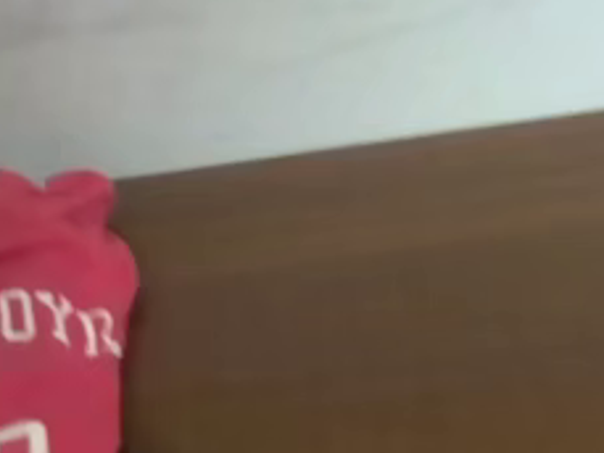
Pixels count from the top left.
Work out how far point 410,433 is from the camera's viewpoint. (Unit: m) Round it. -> ~0.39m
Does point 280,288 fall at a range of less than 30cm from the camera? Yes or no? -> no
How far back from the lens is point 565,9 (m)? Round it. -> ~0.61m
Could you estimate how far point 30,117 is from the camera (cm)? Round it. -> ~63cm
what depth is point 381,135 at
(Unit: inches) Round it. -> ~26in
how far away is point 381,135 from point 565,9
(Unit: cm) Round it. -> ~16cm
